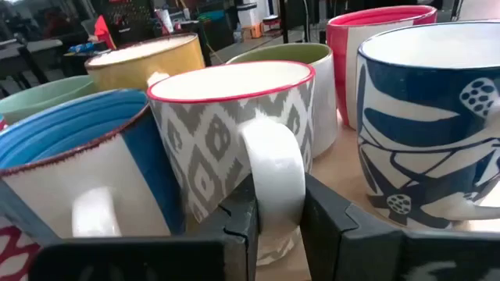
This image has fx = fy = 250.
Move the end effector until it points at the blue-and-white mug at (436, 125) — how far in each direction, sideways and vertical? (in cm)
right by 6.7 centimeters / up by 2.4 centimeters

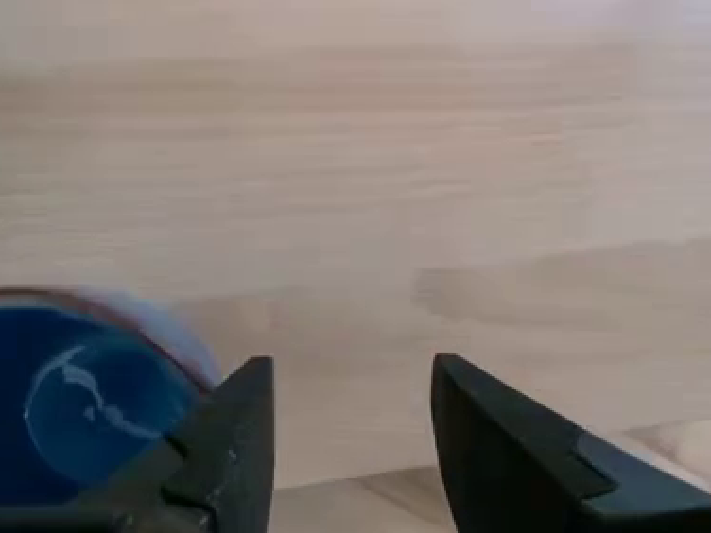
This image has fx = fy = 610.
Move the end effector until it points at the blue mug — how far in each direction, sideways and vertical? (in cm)
left by 9.5 centimeters / down by 5.6 centimeters

